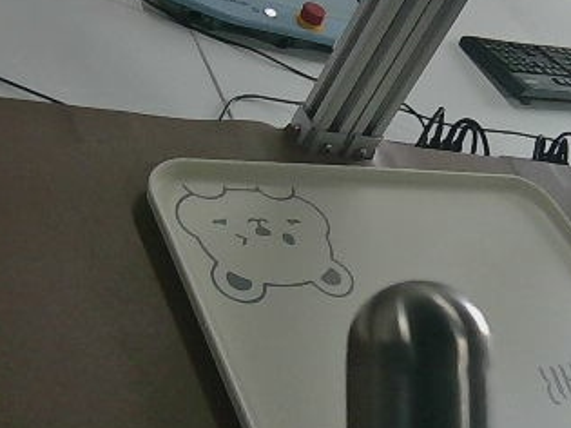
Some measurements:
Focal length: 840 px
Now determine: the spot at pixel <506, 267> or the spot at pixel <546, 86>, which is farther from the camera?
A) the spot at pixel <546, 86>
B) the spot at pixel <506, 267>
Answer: A) the spot at pixel <546, 86>
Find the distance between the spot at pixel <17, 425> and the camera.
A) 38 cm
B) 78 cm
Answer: A) 38 cm
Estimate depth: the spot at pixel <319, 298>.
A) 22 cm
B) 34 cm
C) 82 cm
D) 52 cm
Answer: D) 52 cm
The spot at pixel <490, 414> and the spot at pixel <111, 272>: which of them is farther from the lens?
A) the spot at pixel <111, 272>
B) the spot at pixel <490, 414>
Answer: A) the spot at pixel <111, 272>
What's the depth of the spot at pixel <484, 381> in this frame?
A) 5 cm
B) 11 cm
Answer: B) 11 cm
